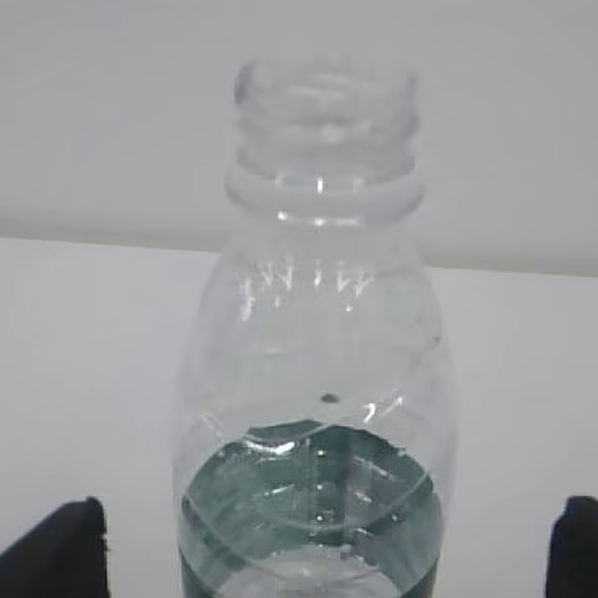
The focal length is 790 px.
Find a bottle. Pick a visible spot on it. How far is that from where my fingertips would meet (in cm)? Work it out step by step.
Where the fingertips would meet: pixel (322, 526), depth: about 12.1 cm
Bottle: pixel (315, 462), depth: about 14.7 cm
Forward = object depth - fingertip depth = 14.7 - 12.1 = 2.6 cm
Right of the fingertips: about -0.2 cm
Down from the fingertips: about -0.6 cm
Distance = sqrt(forward^2 + right^2 + down^2) = sqrt(2.6^2 + (-0.2)^2 + (-0.6)^2) = 2.7 cm
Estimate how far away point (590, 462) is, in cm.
31.6
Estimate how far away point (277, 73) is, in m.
0.413
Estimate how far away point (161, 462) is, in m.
0.304
